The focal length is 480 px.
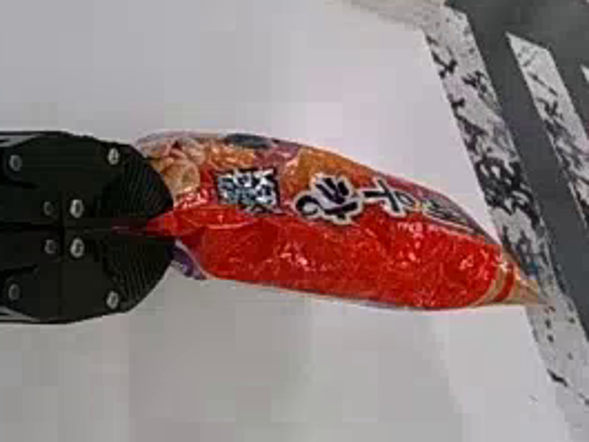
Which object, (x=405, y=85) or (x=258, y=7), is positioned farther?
(x=405, y=85)

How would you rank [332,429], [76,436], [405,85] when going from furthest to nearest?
[405,85], [332,429], [76,436]

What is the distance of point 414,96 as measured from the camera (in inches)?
20.50

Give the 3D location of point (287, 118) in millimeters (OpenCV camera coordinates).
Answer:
(-5, -88, 417)

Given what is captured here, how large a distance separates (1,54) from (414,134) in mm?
357

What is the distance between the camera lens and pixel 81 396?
25.7 cm

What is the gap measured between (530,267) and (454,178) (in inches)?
58.04

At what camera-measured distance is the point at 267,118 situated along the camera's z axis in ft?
1.33

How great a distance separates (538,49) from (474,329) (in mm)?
2804

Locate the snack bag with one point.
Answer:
[345, 238]

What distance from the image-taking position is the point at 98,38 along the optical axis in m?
0.36

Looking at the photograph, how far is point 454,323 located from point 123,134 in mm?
301

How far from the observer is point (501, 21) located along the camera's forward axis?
259.2 cm

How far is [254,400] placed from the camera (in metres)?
0.30

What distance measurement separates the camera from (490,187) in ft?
6.10

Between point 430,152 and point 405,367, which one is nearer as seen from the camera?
point 405,367

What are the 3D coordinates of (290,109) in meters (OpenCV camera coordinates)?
(-0.003, -0.097, 0.422)

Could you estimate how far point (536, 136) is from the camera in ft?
7.30
